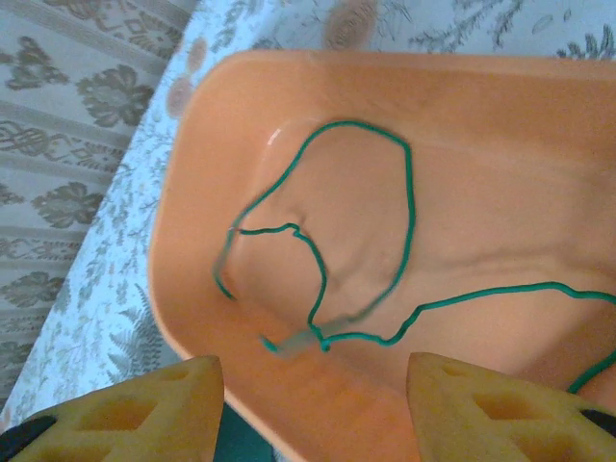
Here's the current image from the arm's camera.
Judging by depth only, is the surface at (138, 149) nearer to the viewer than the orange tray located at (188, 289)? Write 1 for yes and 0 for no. 0
